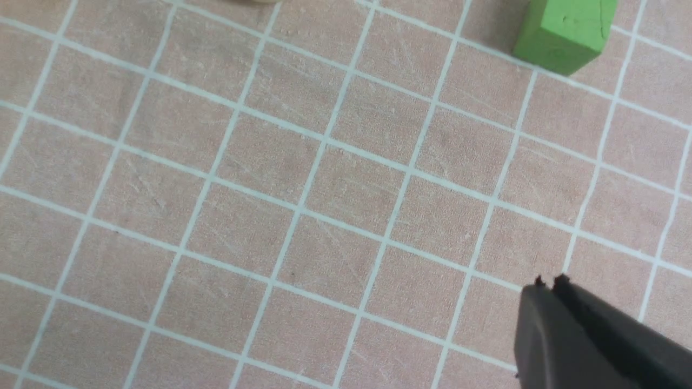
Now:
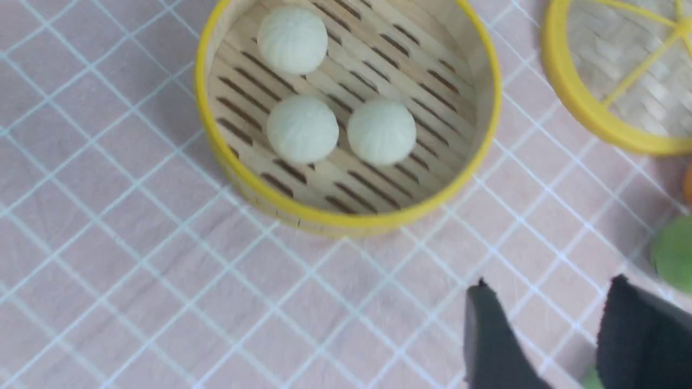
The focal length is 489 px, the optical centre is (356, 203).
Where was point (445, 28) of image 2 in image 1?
out of view
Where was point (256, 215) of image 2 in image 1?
out of view
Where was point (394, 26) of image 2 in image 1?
out of view
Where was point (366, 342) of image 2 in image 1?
[182, 102]
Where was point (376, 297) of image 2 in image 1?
[172, 37]
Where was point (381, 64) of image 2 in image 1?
out of view
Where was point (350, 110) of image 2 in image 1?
out of view
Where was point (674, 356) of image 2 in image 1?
on the gripper
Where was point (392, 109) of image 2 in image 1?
out of view
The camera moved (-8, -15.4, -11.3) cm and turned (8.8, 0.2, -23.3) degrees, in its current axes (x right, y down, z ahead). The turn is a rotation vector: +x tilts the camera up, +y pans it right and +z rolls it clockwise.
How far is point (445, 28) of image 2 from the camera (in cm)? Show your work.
In image 1: out of view, so can't triangulate
Depth by eye ≈ 39.9 cm
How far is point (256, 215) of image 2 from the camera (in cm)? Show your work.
In image 1: out of view, so can't triangulate
Depth by eye ≈ 38.3 cm
